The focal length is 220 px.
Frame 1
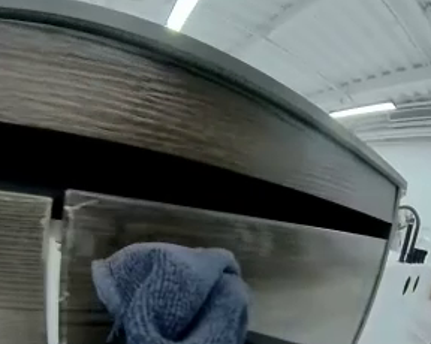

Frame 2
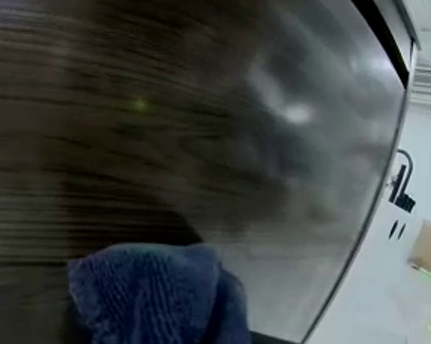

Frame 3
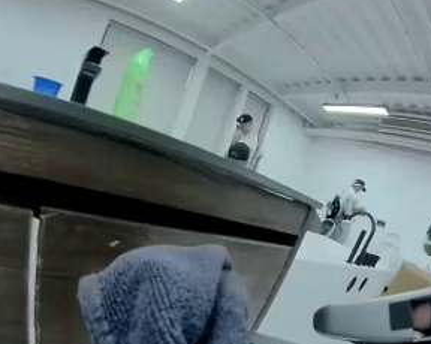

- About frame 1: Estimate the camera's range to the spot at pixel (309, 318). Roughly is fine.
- Around 18 cm.
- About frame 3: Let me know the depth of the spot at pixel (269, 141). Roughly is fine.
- Around 475 cm.
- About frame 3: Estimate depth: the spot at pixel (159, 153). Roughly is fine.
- Around 21 cm.
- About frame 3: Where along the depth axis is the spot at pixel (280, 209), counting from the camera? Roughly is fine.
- Around 31 cm.
